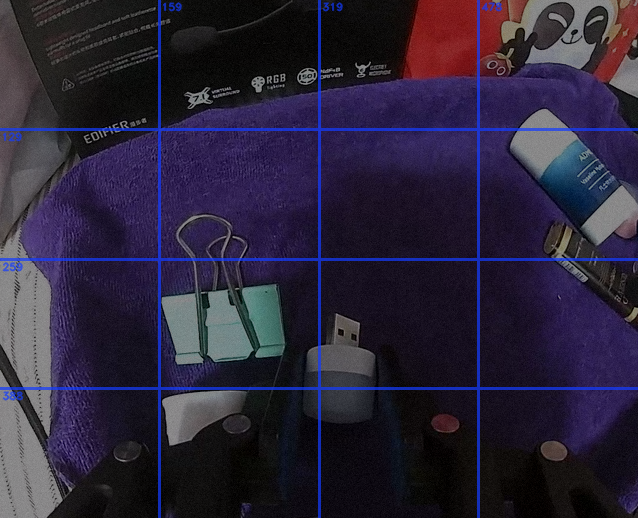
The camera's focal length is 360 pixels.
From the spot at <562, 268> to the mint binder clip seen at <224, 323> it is 156 millimeters.
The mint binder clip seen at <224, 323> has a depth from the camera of 118 millimeters.
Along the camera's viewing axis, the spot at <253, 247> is 150 millimeters out.
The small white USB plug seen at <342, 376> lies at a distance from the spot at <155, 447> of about 68 millimeters.
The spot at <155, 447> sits 99 millimeters from the camera.
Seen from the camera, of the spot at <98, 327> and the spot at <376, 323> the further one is the spot at <376, 323>.
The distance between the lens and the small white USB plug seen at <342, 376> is 104 millimeters.
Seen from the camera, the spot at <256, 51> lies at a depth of 166 millimeters.
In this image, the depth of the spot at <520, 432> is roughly 113 millimeters.
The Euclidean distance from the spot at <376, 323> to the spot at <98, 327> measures 103 millimeters.
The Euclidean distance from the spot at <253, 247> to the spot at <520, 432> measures 134 millimeters.
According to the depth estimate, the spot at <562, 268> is 149 millimeters from the camera.
